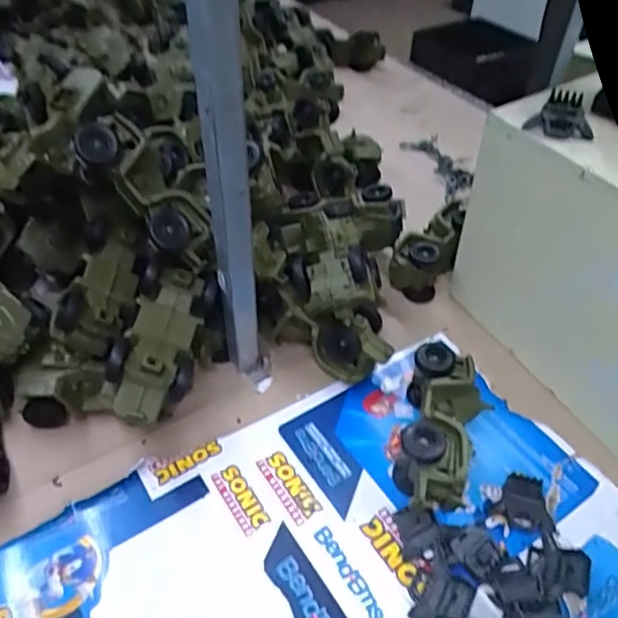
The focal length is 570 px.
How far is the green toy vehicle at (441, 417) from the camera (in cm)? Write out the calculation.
Opposite edges: (452, 349), (420, 507)
True size ≈ 17.6 cm
Size in the image = √((452 − 420)² + (507 − 349)²) = 161 px
Distance = focal length × true size ÷ size in the image = 570 × 17.6 ÷ 161 = 62.3 cm
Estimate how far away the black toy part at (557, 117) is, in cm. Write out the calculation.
Opposite edges: (522, 126), (590, 127)
True size ≈ 7.1 cm
Size in the image = √((590 − 522)² + (127 − 126)²) = 68 px
Distance = focal length × true size ÷ size in the image = 570 × 7.1 ÷ 68 = 59.5 cm
